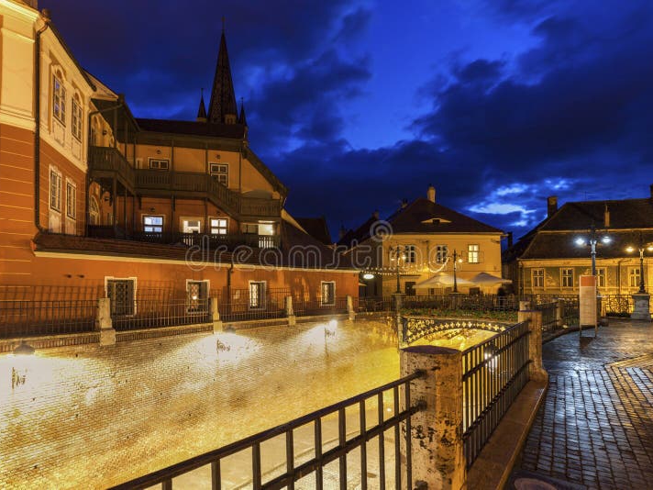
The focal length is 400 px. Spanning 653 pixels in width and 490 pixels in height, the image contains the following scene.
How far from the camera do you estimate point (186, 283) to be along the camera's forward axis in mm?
17364

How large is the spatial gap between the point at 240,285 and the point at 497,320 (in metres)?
13.2

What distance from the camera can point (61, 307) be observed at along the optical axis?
1219cm

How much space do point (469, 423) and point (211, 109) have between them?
43026 millimetres

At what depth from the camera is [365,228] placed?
45.1 m

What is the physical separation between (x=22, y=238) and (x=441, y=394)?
46.1 feet

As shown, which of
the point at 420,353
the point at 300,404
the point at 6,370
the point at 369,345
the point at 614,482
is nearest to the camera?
the point at 420,353

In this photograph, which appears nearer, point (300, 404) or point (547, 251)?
point (300, 404)

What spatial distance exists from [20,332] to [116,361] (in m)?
2.60

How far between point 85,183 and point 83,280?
5.36 m

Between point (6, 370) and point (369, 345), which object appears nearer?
point (6, 370)

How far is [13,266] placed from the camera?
12.3 m

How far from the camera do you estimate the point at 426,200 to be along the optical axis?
123 ft

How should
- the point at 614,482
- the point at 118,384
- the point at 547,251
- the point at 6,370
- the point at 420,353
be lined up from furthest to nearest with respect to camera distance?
the point at 547,251
the point at 118,384
the point at 6,370
the point at 614,482
the point at 420,353

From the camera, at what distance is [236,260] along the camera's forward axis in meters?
19.2

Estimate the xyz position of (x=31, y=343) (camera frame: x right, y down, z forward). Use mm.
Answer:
(-7636, 2551, 10260)

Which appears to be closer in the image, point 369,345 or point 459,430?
point 459,430

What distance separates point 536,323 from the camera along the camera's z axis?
7877 mm

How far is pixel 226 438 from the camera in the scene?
50.1 feet

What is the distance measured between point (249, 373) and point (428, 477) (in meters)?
14.0

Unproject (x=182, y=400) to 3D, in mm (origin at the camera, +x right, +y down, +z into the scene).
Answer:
(-5034, 5414, 13841)

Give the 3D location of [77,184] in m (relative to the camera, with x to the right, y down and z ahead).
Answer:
(-10.31, -2.49, 16.41)

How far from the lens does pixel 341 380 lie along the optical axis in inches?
841
